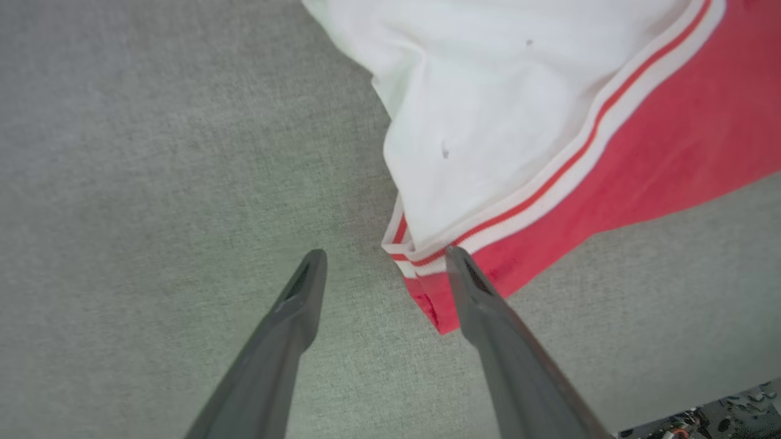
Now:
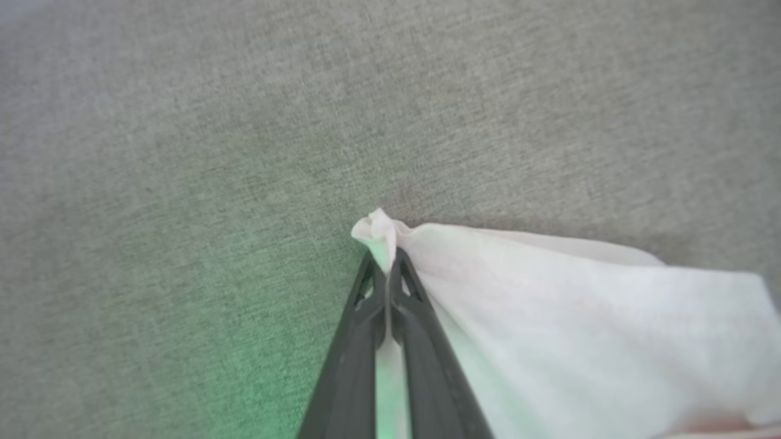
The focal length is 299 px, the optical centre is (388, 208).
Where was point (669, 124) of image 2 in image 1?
out of view
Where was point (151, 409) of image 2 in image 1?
out of view
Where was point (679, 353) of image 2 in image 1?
out of view
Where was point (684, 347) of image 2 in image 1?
out of view
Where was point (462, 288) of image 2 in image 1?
out of view
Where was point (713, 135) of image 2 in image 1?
out of view
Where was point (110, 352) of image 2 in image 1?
out of view
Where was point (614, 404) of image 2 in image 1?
out of view
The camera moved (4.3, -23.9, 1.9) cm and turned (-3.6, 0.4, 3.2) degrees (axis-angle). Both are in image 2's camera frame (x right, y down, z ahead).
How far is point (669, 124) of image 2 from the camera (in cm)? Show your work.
Same point in image 1: out of view, so can't triangulate
Depth: about 9.5 cm
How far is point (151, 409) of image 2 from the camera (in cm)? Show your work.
Same point in image 1: out of view, so can't triangulate
Depth: about 9.5 cm
